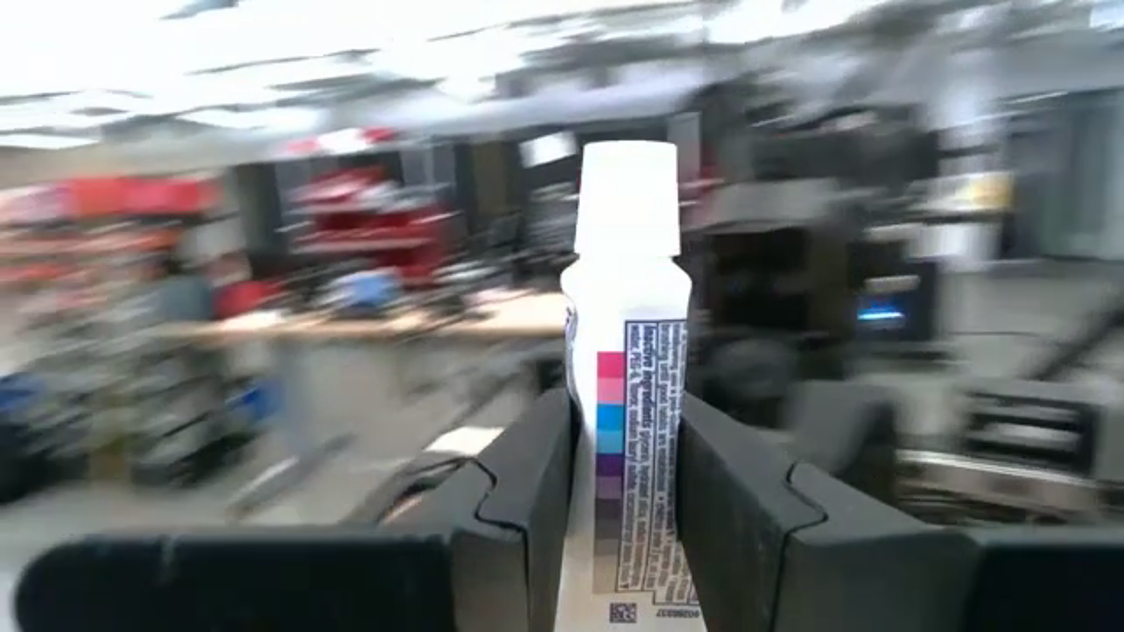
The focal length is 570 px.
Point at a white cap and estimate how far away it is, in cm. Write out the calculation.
Location: (629, 167)
Edges: (580, 198), (677, 198)
Size in pixels = 677 − 580 = 97 px
Actual size ≈ 1.5 cm
Distance from the camera = focal length × actual size ÷ size in pixels = 570 × 1.5 ÷ 97 = 8.8 cm
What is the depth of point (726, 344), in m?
0.203
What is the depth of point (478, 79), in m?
3.768
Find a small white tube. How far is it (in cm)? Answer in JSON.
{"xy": [626, 588], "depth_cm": 9.6}
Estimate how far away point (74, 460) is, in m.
2.775
